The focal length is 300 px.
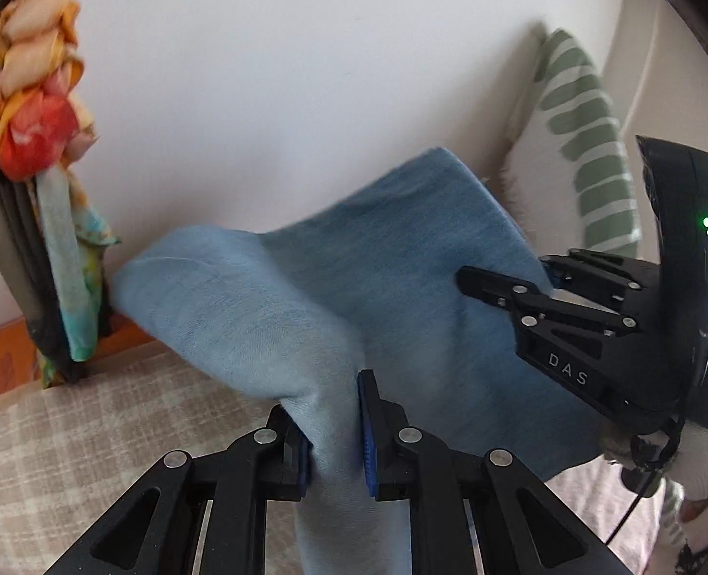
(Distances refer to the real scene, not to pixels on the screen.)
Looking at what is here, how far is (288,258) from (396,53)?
0.21 meters

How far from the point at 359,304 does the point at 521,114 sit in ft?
1.40

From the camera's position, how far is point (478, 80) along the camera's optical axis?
0.914 ft

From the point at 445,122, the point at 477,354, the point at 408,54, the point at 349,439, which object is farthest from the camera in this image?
the point at 445,122

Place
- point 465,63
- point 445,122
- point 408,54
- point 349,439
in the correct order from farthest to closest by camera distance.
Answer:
1. point 445,122
2. point 465,63
3. point 408,54
4. point 349,439

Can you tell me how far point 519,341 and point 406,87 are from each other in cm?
25.5

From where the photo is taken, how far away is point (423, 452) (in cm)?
6.8

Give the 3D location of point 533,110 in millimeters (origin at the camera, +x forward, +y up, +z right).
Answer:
(320, 262, 266)

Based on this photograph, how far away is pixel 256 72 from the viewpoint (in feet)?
0.52

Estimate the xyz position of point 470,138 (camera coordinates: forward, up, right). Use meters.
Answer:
(0.356, 0.209, 0.164)

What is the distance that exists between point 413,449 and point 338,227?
0.426ft

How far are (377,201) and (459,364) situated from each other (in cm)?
10.6

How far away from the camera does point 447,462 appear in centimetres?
6.4

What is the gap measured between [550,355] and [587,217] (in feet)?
1.20

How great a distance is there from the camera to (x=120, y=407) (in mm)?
140

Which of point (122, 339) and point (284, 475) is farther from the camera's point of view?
point (122, 339)

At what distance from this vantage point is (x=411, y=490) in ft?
0.20

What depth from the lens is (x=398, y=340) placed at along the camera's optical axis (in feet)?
0.54

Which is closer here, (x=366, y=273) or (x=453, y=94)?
(x=366, y=273)

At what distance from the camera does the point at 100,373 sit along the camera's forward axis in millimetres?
149

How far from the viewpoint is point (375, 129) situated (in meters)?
0.26

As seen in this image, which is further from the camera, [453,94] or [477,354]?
[453,94]

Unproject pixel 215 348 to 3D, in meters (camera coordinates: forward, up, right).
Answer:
(0.092, -0.020, -0.047)
